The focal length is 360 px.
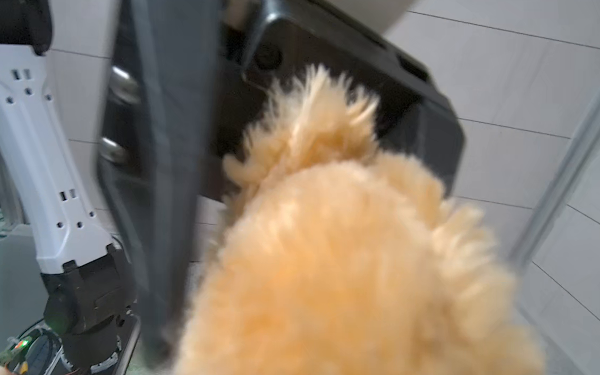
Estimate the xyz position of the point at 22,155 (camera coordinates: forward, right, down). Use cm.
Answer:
(31.2, -25.1, -2.7)

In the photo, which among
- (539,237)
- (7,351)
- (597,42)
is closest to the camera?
(7,351)

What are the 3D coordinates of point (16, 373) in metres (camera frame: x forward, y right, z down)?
(0.354, -0.327, 0.197)

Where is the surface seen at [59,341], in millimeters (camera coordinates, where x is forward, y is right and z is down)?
(409, -310, 183)

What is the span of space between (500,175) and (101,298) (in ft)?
2.378

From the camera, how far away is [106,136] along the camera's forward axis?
9.5cm

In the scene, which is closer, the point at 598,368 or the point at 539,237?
the point at 598,368

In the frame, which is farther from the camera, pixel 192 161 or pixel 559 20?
pixel 559 20

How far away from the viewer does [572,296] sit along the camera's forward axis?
2.217ft

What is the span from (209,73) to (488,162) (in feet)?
2.484

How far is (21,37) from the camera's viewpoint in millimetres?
321

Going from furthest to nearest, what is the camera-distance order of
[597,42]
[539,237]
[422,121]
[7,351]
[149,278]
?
[539,237], [597,42], [7,351], [422,121], [149,278]

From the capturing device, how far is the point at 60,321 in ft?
1.132

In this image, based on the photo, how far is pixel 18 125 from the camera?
1.013 feet

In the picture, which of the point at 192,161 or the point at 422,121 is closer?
the point at 192,161

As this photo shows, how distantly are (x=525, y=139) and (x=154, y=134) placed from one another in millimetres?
791

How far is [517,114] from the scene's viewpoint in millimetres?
709

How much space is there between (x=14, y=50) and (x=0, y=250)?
16.49 inches

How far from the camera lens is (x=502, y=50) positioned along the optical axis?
2.210ft

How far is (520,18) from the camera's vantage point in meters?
0.661

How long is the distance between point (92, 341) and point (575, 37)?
2.749 feet

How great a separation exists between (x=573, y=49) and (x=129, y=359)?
82.5 cm

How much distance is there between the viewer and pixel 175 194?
6.6 cm
